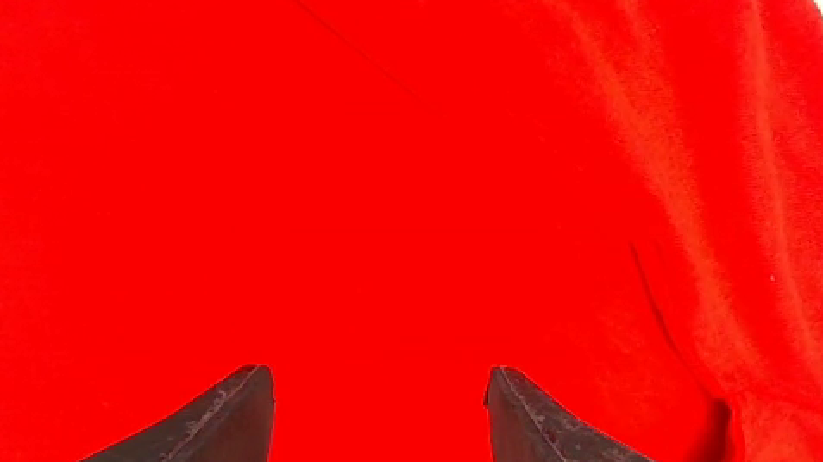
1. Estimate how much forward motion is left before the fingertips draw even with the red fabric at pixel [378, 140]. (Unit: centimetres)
10.3
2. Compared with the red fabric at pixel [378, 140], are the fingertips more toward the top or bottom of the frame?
bottom
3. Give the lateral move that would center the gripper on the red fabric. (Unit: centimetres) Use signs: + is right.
-0.3
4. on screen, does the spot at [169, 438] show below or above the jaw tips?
below
